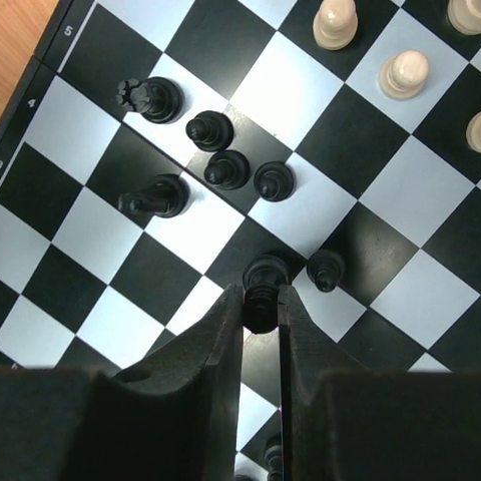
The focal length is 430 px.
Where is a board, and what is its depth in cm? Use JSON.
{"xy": [63, 285], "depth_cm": 19.4}
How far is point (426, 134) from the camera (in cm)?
16.1
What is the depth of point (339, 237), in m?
0.174
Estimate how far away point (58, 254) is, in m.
0.191
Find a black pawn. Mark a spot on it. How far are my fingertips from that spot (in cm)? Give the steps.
Where the fingertips would meet: at (262, 294), depth ≈ 14.9 cm
Black pawn: at (207, 127), depth ≈ 15.2 cm
Ahead = object depth - fingertip depth = 15.2 - 14.9 = 0.3 cm
Right of the fingertips ≈ -1.9 cm
Down from the fingertips ≈ -5.8 cm
Straight-line distance = √(ahead² + right² + down²) = √(0.3² + (-1.9)² + (-5.8)²) = 6.1 cm
